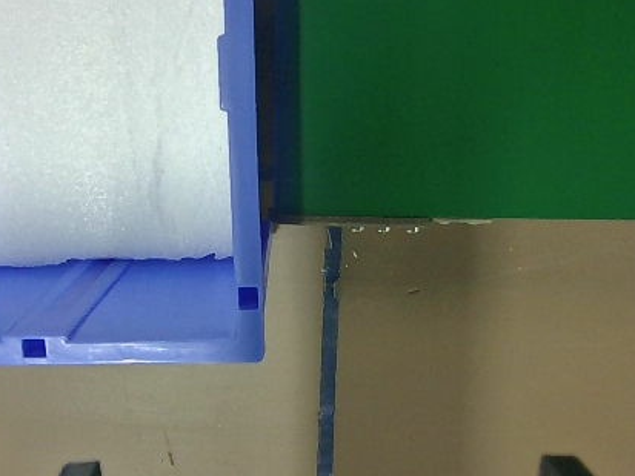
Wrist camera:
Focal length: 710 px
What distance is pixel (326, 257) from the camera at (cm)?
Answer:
44.5 cm
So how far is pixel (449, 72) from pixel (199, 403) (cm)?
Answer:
26.2 cm
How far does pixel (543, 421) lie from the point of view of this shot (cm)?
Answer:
47.5 cm
